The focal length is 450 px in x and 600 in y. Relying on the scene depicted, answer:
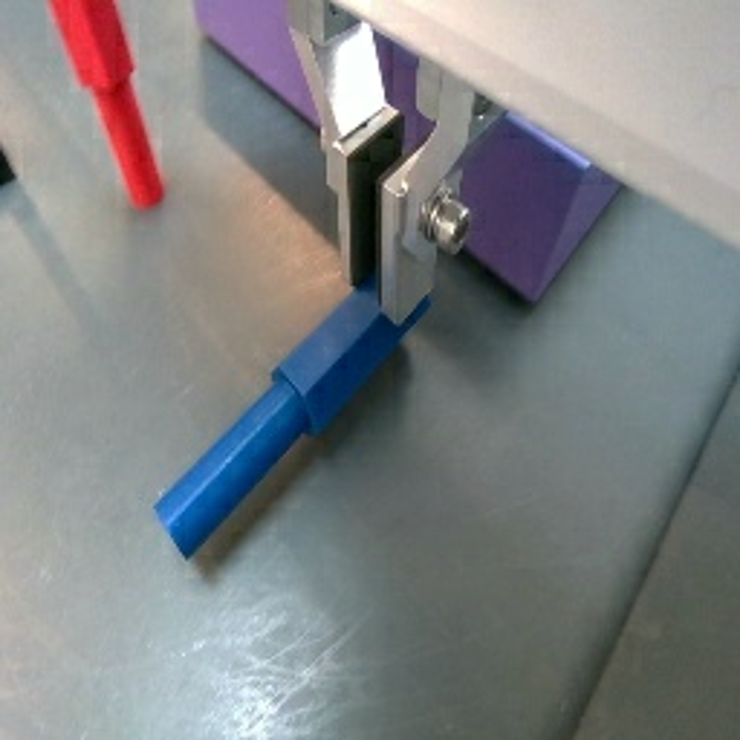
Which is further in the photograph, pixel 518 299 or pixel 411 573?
pixel 518 299

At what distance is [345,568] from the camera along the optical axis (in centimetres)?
13.9

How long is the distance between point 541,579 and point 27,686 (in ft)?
0.489

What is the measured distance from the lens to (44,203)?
0.203 metres

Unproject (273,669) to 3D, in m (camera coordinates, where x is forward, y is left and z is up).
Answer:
(0.126, 0.025, -0.063)

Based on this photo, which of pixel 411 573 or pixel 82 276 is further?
pixel 82 276

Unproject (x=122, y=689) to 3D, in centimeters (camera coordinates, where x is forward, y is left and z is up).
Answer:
(12.3, 6.6, -6.6)

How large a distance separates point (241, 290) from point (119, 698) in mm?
112

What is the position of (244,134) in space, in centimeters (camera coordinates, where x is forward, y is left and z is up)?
(22.9, 6.0, 9.0)

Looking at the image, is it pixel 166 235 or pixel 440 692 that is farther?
pixel 166 235

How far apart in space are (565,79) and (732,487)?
0.408 feet

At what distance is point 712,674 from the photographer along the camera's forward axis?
0.107 metres

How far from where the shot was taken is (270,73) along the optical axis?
235 mm

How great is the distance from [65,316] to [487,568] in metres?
0.172

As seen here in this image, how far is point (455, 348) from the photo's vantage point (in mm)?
176

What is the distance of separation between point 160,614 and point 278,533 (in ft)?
0.124

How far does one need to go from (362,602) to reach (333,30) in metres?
0.119

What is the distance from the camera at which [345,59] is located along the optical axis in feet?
0.414

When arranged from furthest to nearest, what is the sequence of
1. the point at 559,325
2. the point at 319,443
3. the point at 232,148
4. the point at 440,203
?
the point at 232,148 > the point at 559,325 > the point at 319,443 > the point at 440,203

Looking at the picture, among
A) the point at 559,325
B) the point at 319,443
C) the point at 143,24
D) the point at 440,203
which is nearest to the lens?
the point at 440,203

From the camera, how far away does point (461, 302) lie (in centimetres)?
18.6

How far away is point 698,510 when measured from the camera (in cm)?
13.7

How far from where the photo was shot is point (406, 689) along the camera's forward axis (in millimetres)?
125
